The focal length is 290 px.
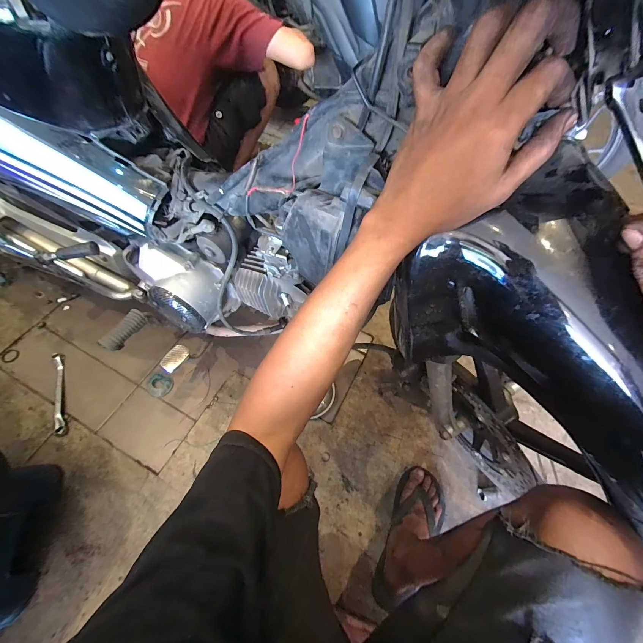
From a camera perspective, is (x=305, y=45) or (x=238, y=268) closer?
(x=238, y=268)

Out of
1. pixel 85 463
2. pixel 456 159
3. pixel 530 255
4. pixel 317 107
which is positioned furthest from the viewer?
pixel 85 463

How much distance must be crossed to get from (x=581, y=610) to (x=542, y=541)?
5.4 centimetres

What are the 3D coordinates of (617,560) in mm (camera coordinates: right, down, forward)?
(279, 225, 273)

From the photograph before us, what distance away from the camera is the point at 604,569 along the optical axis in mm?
272

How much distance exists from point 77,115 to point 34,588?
36.46 inches

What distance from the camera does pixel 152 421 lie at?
78.6 centimetres

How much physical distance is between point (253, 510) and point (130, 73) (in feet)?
1.980

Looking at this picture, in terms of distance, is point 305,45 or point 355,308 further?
point 305,45

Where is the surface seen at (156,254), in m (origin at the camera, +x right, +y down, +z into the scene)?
(-0.306, -0.125, 0.538)

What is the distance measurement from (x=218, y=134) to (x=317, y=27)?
61.9 centimetres

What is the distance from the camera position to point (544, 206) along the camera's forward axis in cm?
21.2

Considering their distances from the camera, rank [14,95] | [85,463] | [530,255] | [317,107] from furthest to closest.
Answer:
[85,463] > [14,95] > [317,107] > [530,255]

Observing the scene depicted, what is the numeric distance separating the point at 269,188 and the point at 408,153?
17.6 cm

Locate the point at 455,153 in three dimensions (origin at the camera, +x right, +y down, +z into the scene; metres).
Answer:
(0.086, -0.108, 0.186)

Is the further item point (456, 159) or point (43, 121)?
point (43, 121)

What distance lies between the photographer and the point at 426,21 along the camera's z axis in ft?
0.648

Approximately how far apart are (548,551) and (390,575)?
1.313ft

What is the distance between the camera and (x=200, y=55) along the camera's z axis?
2.654 ft

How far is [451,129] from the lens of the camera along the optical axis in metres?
0.183

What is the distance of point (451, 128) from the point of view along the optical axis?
0.599 feet

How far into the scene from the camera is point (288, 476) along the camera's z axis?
315 millimetres

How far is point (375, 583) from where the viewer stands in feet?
2.058
